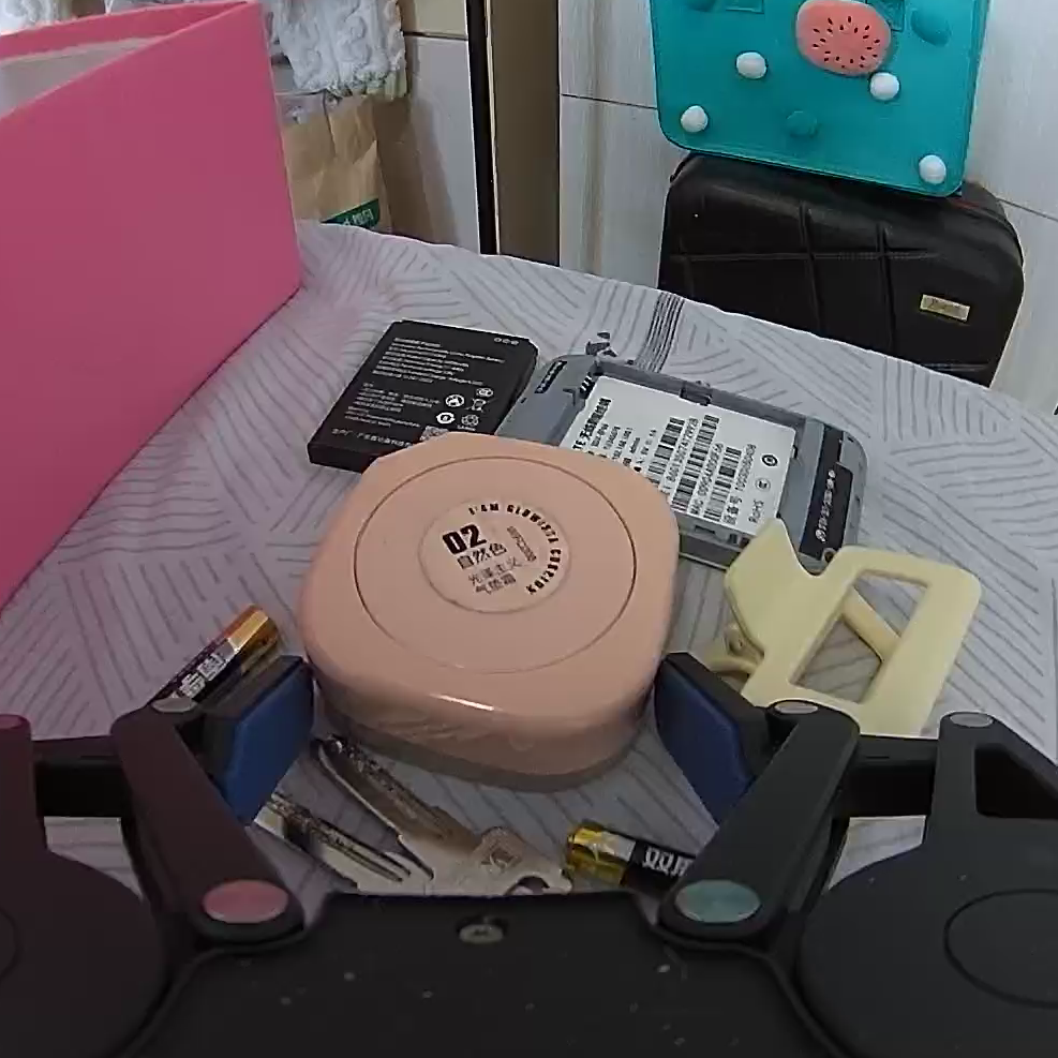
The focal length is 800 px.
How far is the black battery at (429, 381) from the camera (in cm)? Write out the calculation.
Real span ~ 6.7 cm
Opposite edges: (329, 410), (537, 351)
Span in the image = sqrt((537 - 329)**2 + (410 - 351)**2) = 216 px
Depth = focal length * real span / span in the image = 800 * 6.7 / 216 = 24.8 cm
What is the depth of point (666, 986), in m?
0.049
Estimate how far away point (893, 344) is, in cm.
67.8
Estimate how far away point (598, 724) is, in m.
0.130
